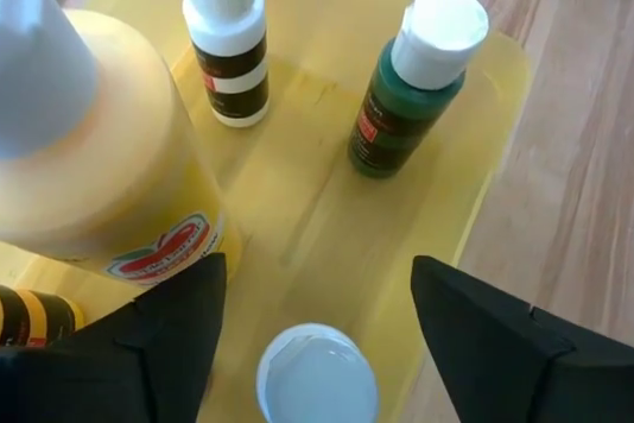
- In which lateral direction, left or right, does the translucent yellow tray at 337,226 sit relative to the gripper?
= right
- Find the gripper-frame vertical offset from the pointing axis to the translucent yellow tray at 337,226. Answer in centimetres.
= 2.2 down
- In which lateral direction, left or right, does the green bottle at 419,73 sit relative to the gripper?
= right
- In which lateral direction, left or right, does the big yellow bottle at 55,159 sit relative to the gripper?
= left
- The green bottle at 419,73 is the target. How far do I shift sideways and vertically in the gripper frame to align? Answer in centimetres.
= 3.6 right, 5.5 up
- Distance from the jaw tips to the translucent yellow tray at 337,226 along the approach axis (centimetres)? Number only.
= 9.5
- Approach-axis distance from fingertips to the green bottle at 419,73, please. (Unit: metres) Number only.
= 0.045
